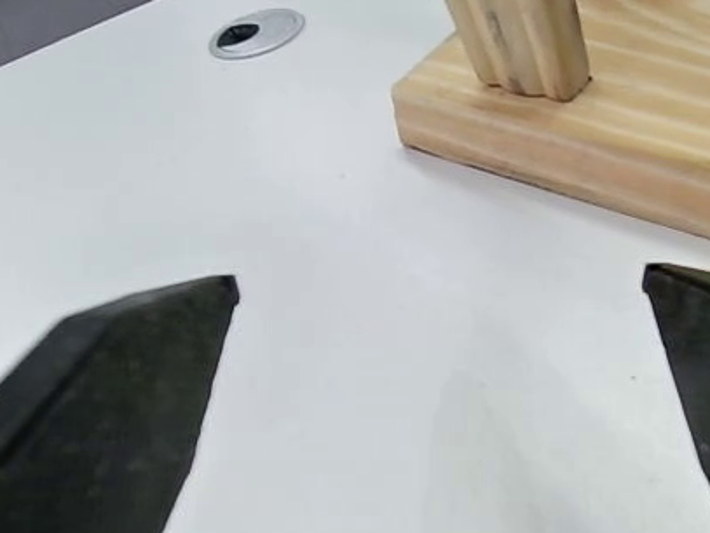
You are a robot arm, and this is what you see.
- viewer distance to the spot at pixel [667, 270] (cm): 9
- the spot at pixel [126, 180] vs the spot at pixel [61, 342] depth delta (cm): 23
- the spot at pixel [316, 331] camera depth (cm): 19
- farther item, the spot at pixel [543, 195] vs the spot at pixel [580, 490]: spot at pixel [543, 195]
